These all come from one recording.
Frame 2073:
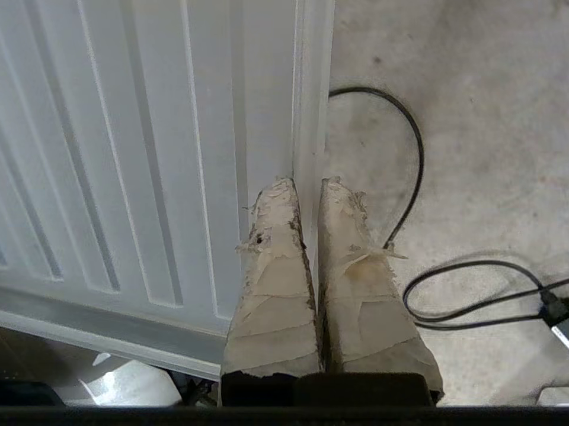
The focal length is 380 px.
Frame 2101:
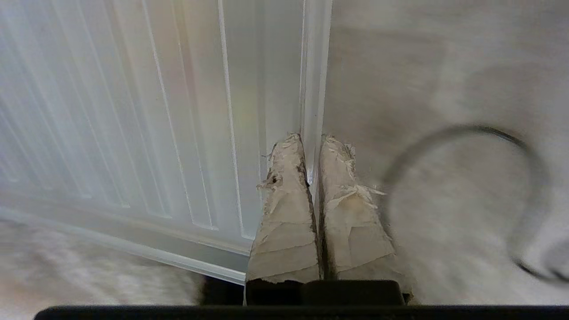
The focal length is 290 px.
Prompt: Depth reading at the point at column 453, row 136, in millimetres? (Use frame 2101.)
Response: 357

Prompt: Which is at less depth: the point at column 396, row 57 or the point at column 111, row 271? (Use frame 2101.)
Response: point at column 396, row 57

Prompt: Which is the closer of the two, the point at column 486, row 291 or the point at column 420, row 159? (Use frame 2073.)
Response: point at column 420, row 159

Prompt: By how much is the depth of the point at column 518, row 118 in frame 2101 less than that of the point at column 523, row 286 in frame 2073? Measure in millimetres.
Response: 210

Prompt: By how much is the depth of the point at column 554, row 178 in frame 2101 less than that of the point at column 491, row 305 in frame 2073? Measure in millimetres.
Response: 198

